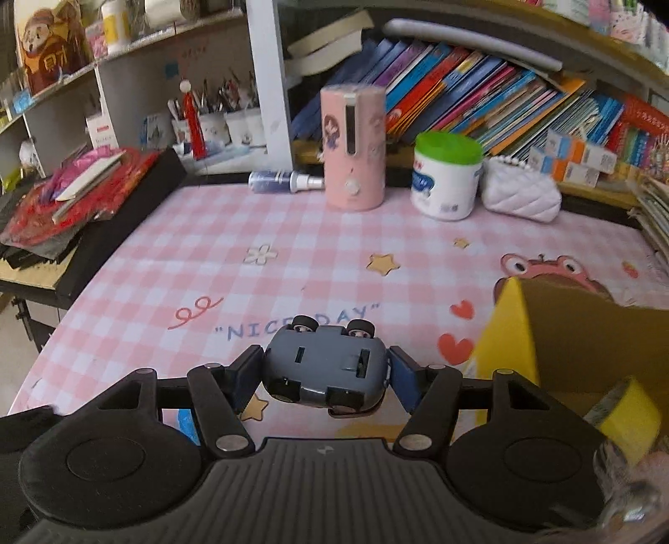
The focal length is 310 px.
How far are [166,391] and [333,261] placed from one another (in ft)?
0.928

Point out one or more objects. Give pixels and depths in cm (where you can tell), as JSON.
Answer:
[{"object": "yellow cardboard box", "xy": [510, 335], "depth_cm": 13.9}, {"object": "grey toy car", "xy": [326, 366], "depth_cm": 12.8}, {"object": "yellow roll", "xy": [627, 419]}]

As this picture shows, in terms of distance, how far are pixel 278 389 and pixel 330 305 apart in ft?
0.597

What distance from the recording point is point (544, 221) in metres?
0.382

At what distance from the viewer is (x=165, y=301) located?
12.67 inches

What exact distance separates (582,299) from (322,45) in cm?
46.9

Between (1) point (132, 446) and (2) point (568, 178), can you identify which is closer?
(1) point (132, 446)

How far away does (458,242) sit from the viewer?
36.6 cm

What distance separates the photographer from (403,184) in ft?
1.550

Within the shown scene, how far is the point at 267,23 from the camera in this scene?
0.325 metres

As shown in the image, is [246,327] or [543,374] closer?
[543,374]

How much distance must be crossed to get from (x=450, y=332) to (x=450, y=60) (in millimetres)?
433

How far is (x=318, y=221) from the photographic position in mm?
414

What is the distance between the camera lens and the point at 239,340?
280 millimetres

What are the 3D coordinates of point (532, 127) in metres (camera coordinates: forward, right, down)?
(0.415, 0.373, -0.267)

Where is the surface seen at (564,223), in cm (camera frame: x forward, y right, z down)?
(39.1, 39.5, -8.8)

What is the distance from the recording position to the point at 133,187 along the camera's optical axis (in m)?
0.433
